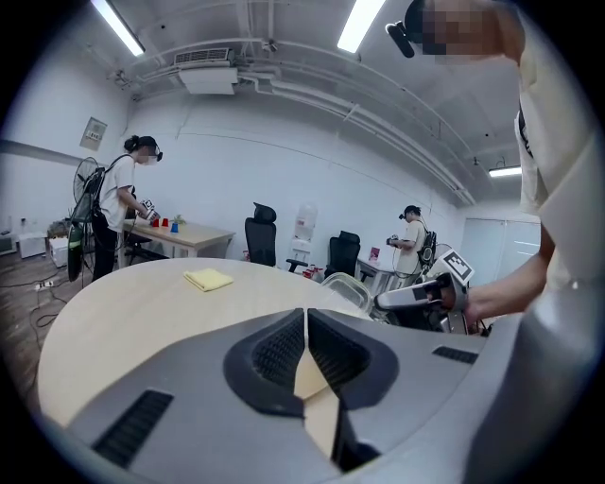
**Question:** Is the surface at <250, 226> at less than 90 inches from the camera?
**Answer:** yep

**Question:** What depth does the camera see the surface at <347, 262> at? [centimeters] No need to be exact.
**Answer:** I'd estimate 204 centimeters.

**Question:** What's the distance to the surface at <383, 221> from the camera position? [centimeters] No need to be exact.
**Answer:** Looks like 224 centimeters.

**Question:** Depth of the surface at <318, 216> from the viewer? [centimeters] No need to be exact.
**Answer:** It's 207 centimeters away.

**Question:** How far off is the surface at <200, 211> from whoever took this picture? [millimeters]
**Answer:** It's roughly 1821 millimeters from the lens.

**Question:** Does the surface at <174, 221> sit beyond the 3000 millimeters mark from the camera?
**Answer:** nope

